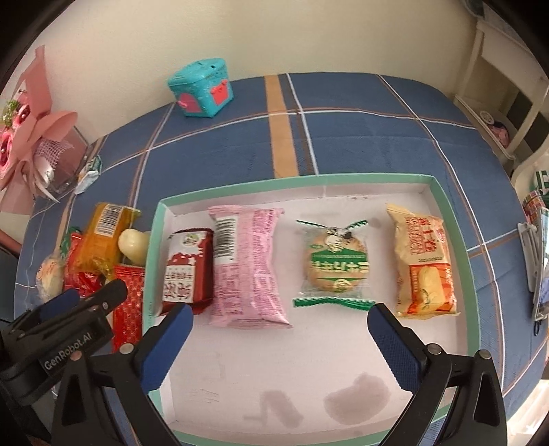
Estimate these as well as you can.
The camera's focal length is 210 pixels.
viewer distance to the yellow-orange packet at 423,264 (inches): 5.5
estimated 3D distance, the surface at 435,333 to the surface at 196,399 (inches): 9.1
camera-to-pink packet distance (inches): 5.7
the green-wrapped cookie depth estimate (inches): 6.2
dark red packet pixel: 187,271
